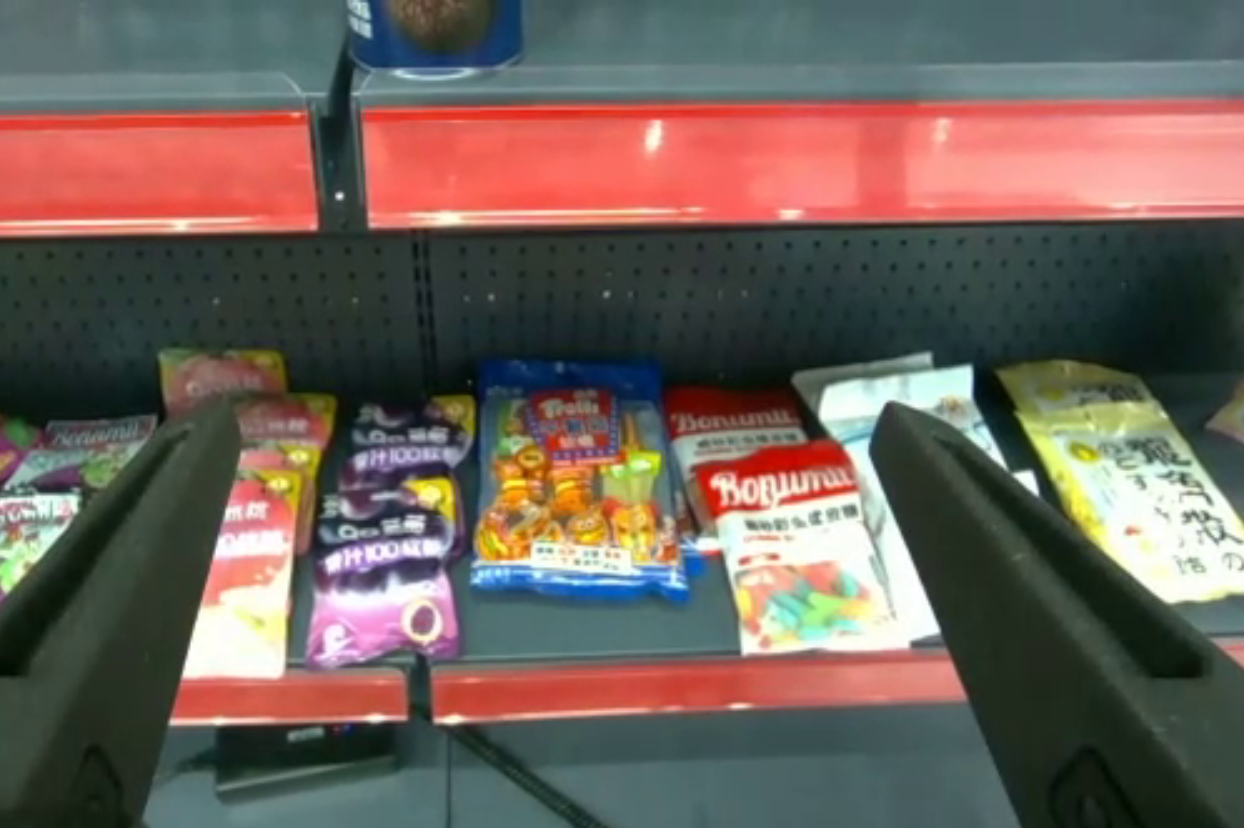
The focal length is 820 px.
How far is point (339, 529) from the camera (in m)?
0.643
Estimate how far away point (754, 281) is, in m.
0.715
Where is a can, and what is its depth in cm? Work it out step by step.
Position in the image: (441, 46)
Edge pixels: (351, 38), (521, 38)
Size in the image = 521 - 351 = 170 px
True size ≈ 6.0 cm
Distance from the camera = focal length · true size / size in the image = 820 · 6.0 / 170 = 28.9 cm
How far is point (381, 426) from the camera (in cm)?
70.8
